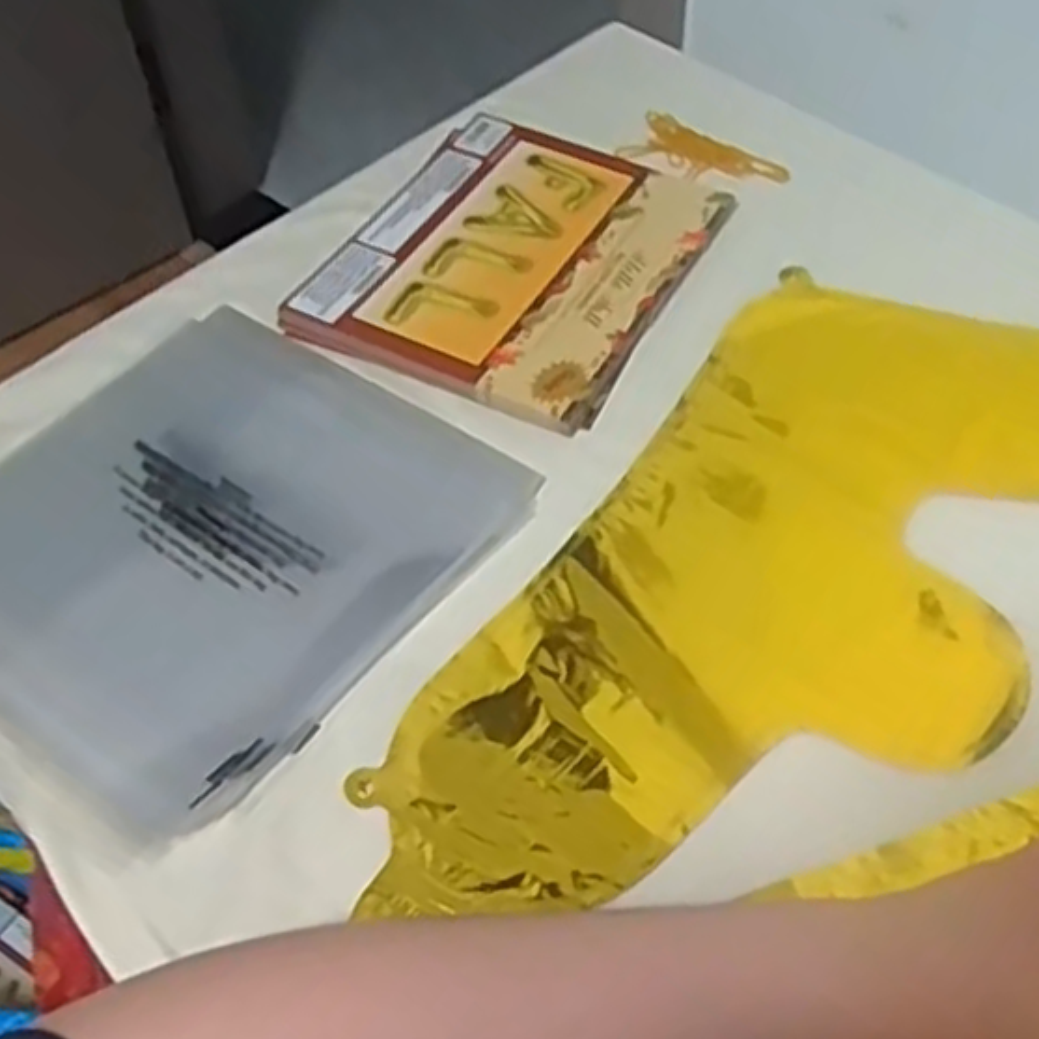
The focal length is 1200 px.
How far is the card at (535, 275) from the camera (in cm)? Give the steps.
Edges: (279, 321), (734, 203)
Actual size: about 24.6 cm
Size in pixels = sqrt((734 - 279)^2 + (321 - 203)^2) = 470 px
Depth = focal length * actual size / size in pixels = 1200 * 24.6 / 470 = 62.8 cm
